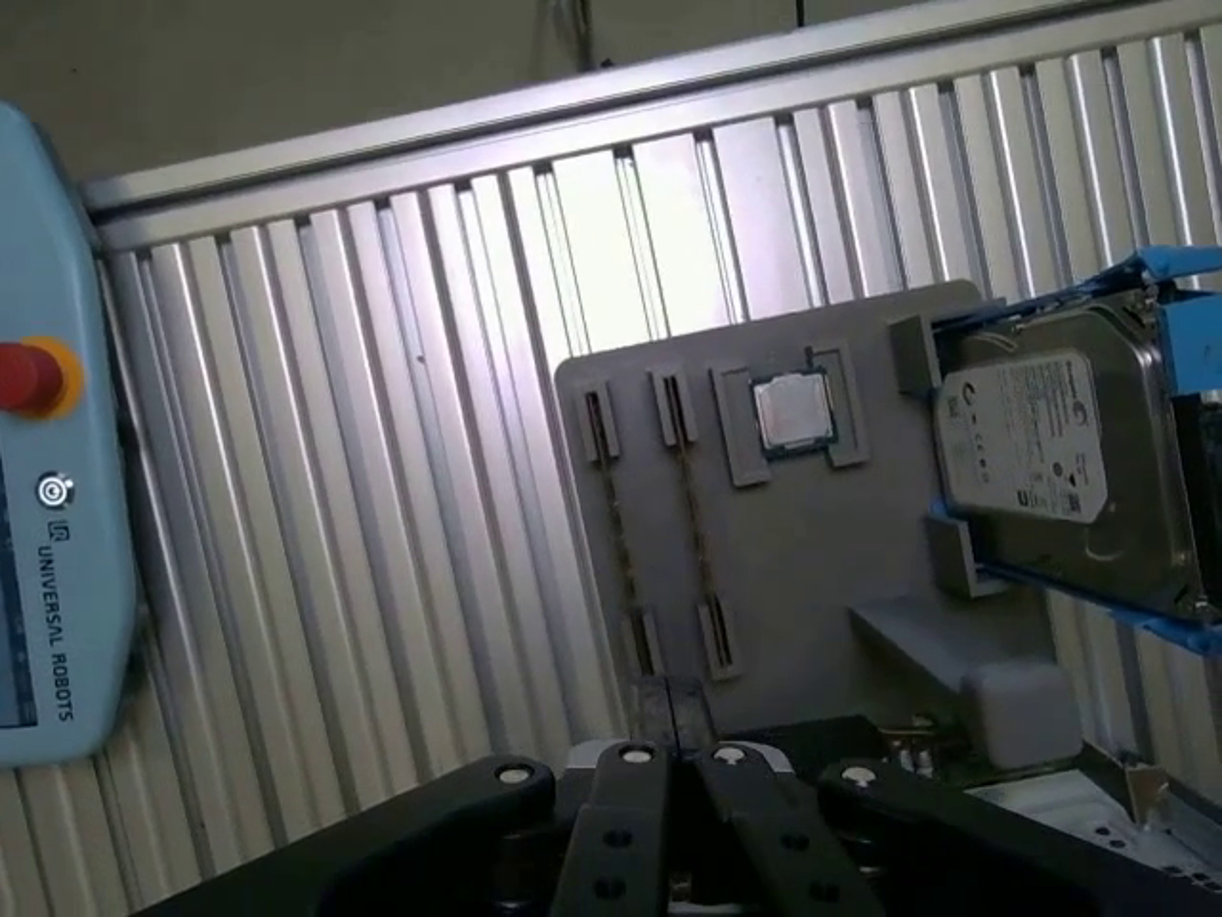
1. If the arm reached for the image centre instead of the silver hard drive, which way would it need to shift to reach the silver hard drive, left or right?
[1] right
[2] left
1
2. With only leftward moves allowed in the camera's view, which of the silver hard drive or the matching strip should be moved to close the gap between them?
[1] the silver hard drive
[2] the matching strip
1
